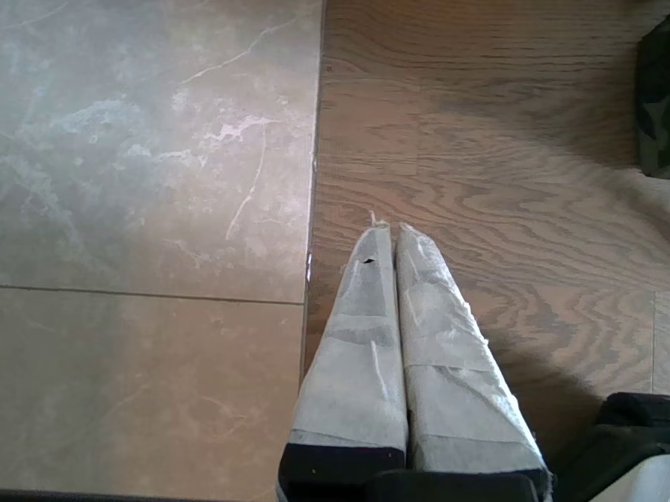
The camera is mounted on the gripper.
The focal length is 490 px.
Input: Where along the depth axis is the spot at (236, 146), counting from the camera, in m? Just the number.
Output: 0.61
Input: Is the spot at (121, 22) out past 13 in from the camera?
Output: yes
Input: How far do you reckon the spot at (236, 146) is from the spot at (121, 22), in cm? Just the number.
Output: 22
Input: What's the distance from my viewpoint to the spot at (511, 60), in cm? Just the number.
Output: 62
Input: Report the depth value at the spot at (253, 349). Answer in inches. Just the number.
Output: 23
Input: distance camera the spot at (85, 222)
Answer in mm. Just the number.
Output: 608
